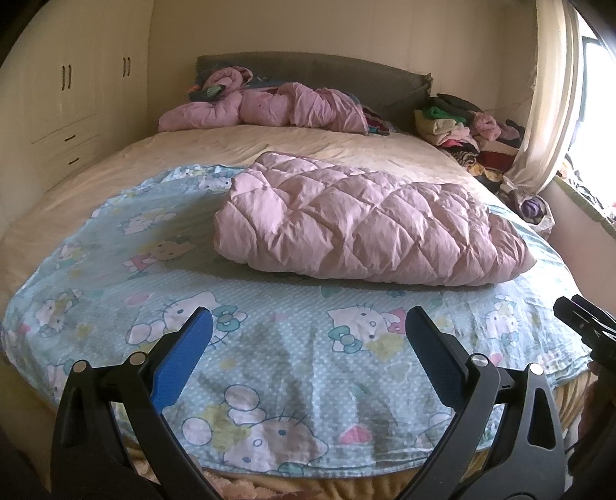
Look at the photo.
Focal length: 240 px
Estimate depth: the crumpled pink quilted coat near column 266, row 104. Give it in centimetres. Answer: 125.9 centimetres.
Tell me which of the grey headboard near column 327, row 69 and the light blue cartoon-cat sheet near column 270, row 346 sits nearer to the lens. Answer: The light blue cartoon-cat sheet is closest.
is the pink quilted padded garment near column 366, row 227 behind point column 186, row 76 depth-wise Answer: no
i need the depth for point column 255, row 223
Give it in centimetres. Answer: It's roughly 27.0 centimetres from the lens.
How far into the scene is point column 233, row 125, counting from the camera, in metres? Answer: It's 1.315 metres away.
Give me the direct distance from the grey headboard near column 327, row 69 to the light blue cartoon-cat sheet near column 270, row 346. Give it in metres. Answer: Straight line: 2.159 metres.
